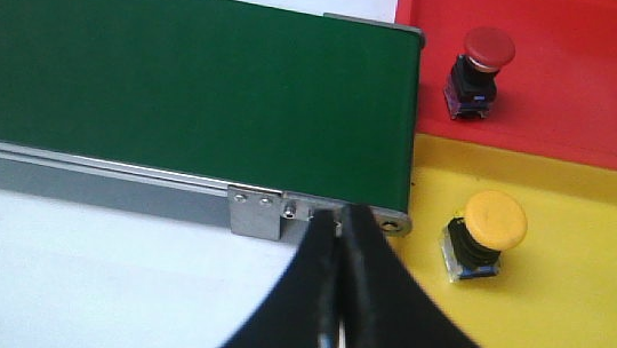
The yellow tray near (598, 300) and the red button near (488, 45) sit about 7 in from each other.
